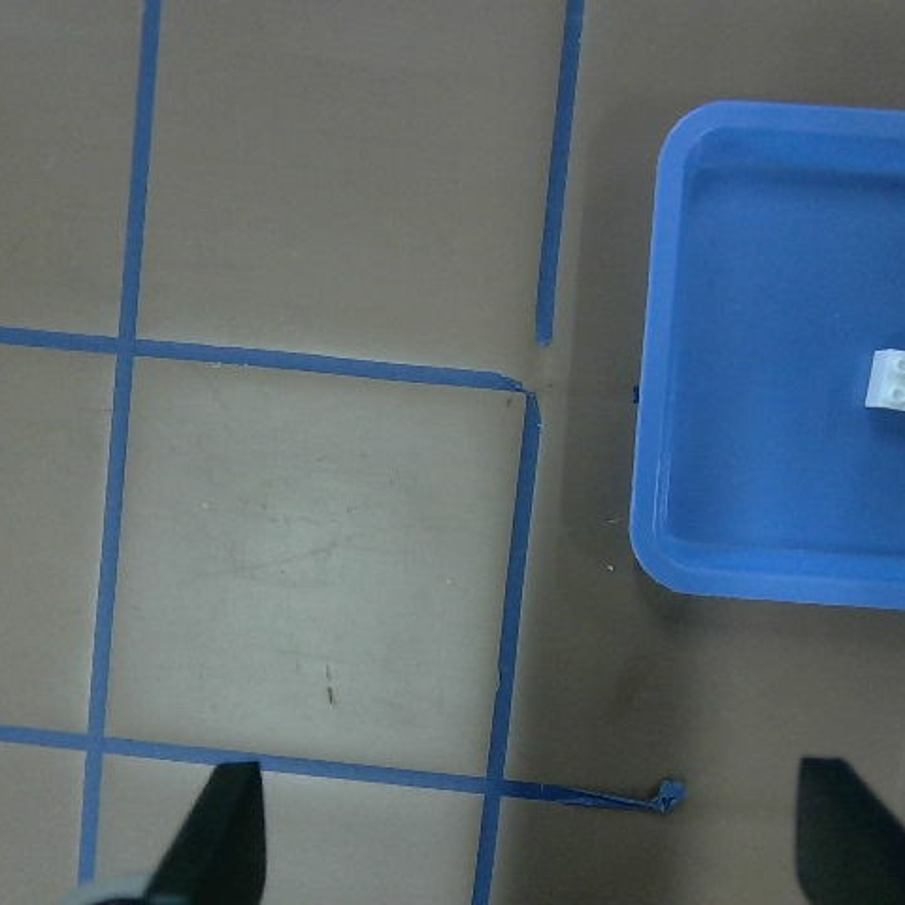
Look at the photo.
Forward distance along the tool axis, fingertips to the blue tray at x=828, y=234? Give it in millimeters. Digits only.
348

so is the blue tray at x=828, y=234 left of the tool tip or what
No

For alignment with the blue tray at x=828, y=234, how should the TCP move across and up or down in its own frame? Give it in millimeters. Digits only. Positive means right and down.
192, -146

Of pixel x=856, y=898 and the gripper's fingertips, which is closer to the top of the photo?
The gripper's fingertips

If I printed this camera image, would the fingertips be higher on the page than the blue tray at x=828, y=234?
No

